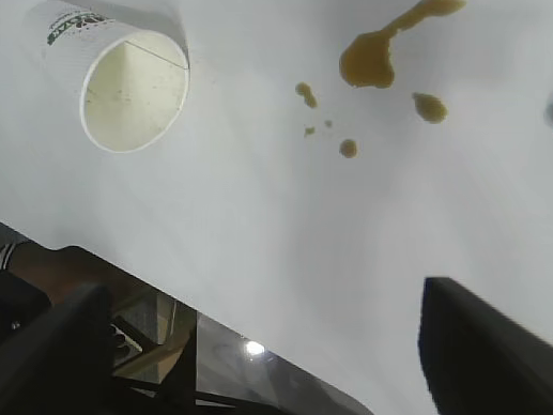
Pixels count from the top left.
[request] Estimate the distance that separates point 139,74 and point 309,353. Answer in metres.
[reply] 0.241 metres.
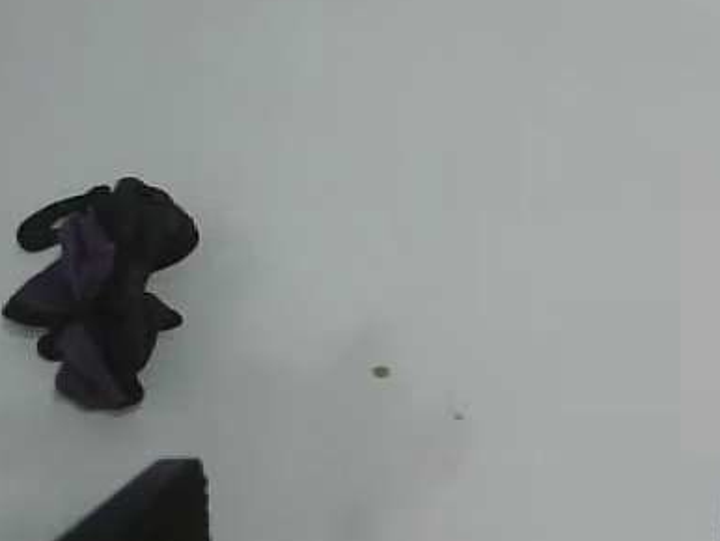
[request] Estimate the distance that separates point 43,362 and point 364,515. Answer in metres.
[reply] 0.159 metres.
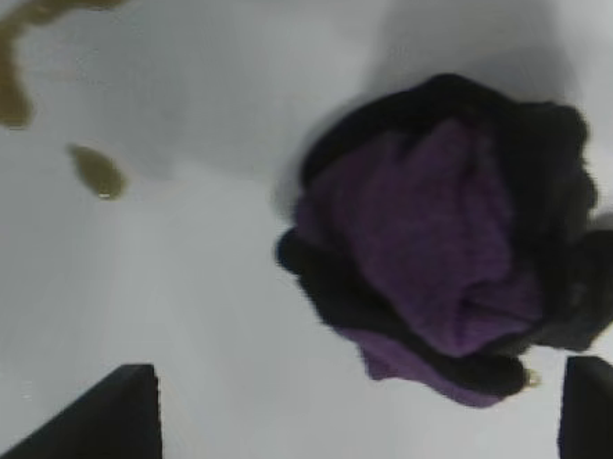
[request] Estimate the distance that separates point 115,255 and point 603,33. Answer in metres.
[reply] 0.154 metres.
